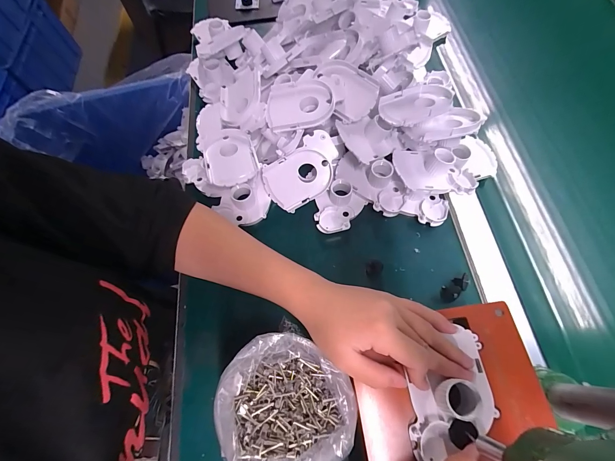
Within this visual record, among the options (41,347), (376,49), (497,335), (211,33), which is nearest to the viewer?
(41,347)

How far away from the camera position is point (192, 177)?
0.40 meters

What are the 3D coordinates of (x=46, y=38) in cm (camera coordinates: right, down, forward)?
(-111.1, -81.6, 126.1)

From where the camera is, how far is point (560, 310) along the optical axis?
1.195 feet

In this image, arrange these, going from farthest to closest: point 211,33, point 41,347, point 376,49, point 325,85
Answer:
point 211,33, point 376,49, point 325,85, point 41,347

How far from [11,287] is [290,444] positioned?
0.22 meters

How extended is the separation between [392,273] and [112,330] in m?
0.28

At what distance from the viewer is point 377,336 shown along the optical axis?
224mm

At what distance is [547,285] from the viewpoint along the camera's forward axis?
365mm

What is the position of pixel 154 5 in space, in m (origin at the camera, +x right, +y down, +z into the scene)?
(-0.507, -0.745, 0.981)

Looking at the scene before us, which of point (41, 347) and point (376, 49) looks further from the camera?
point (376, 49)

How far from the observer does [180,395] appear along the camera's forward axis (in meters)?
0.31

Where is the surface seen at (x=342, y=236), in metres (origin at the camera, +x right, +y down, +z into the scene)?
(0.045, 0.008, 0.383)

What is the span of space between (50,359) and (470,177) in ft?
1.44

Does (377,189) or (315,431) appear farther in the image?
(377,189)

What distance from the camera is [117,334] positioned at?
21.5 centimetres

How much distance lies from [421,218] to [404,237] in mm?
32

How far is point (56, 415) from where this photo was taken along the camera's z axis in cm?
17.6

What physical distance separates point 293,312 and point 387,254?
15.3cm

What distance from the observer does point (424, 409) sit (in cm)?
23.7

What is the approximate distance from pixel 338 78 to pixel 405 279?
0.26 metres

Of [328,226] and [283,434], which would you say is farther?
[328,226]

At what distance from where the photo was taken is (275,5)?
22.04 inches
